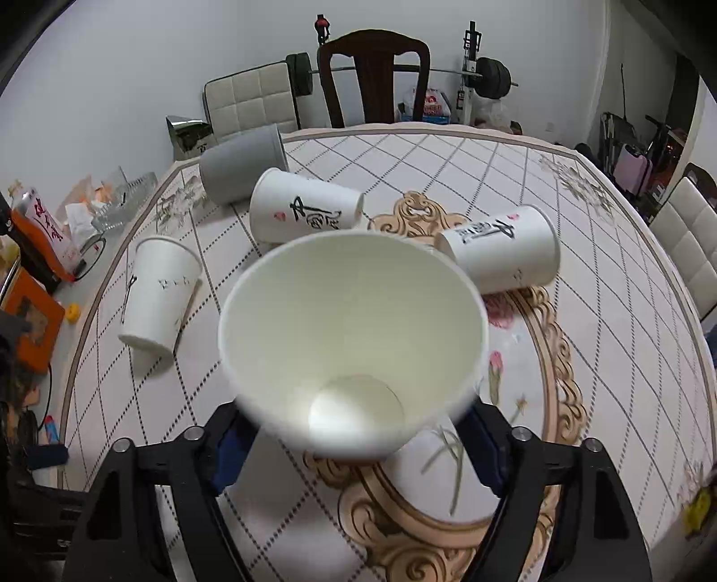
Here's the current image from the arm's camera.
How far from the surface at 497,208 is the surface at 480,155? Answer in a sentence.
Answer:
distance from the surface at 480,155 to the surface at 497,208 is roughly 14.9 cm
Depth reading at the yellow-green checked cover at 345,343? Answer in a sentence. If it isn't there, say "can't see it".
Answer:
can't see it
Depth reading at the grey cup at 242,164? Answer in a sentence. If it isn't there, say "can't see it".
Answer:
Seen from the camera, the grey cup at 242,164 lies at a depth of 26.2 cm.
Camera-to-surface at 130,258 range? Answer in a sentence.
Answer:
The estimated depth of the surface at 130,258 from the camera is 28.4 cm.
